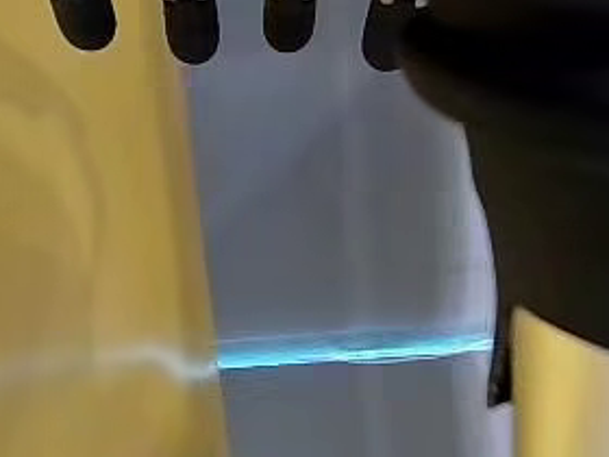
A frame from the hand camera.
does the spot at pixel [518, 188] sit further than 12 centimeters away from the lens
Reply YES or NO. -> NO
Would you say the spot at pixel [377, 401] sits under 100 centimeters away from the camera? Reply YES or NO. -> YES
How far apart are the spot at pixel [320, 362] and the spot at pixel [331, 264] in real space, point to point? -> It comes to 12 centimeters.
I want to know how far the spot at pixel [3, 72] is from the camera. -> The camera is 22 centimeters from the spot at pixel [3, 72].
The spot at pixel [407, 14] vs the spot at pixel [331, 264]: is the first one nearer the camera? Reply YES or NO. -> YES
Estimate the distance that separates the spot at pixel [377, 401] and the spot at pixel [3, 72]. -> The distance is about 66 centimeters.
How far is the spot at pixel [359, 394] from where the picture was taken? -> Close to 80 centimeters.
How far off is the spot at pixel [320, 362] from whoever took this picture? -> The depth is 80 centimeters.
